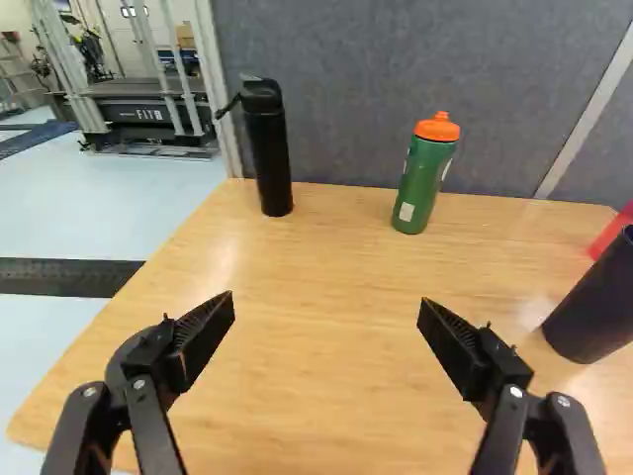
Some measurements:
- Roughly how far is the black bottle at (266, 148) from the grey partition in the actual scene?
A. 0.12 m B. 0.49 m C. 0.24 m D. 0.99 m
- C. 0.24 m
- Check whether the width of the green bottle at (426, 182) is under 0.04 m.
A. No B. Yes
- A. No
- how long the green bottle at (426, 182) in real life
A. 0.05 m B. 0.10 m C. 0.21 m
- C. 0.21 m
- Which is farther from the spot the photo was taken from, the wooden table or the grey partition?
A. the grey partition B. the wooden table
- A. the grey partition
- what's the real distance the wooden table to the green bottle at (426, 182)
A. 0.67 m B. 0.34 m
- B. 0.34 m
